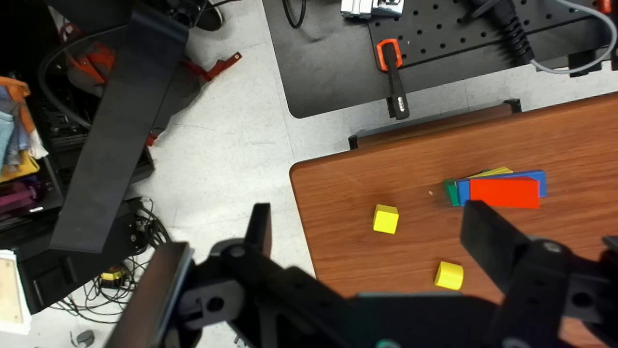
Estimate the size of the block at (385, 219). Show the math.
Physical span: about 3.8 cm
Endpoints: (383, 232), (388, 205)
Apparent span = sqrt((388 - 383)^2 + (232 - 205)^2) = 27 px
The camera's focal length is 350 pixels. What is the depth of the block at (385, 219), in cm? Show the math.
Depth = focal length * physical span / apparent span = 350 * 3.8 / 27 = 49.3 cm
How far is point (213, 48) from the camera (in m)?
1.340
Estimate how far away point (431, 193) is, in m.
0.499
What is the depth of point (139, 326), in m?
0.082
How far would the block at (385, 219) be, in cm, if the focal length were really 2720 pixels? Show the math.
Depth = focal length * physical span / apparent span = 2720 * 3.8 / 27 = 382.8 cm
